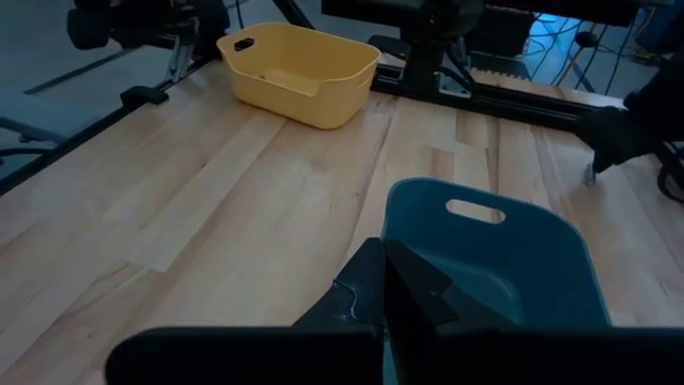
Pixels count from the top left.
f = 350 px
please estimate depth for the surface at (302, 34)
0.522 meters
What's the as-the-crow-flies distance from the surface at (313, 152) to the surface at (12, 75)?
2.690 meters
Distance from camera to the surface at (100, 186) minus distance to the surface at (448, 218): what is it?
0.054 meters
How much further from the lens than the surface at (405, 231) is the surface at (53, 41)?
2.216 meters
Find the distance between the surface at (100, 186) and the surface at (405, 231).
0.308 meters
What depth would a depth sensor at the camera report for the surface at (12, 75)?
2.098 meters
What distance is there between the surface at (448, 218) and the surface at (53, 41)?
3.352 meters
